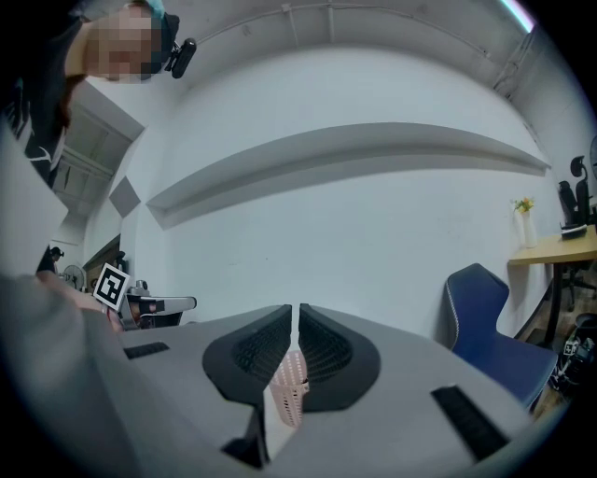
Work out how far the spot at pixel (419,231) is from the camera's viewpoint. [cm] 52.0 cm.
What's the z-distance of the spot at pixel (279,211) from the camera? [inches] Somewhere near 25.2 in.
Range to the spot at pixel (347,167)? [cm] Depth: 62.7 cm.
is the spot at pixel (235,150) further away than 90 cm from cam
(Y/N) N
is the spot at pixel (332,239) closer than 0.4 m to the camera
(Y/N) N
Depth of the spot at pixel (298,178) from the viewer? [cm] Close to 65.6 cm.
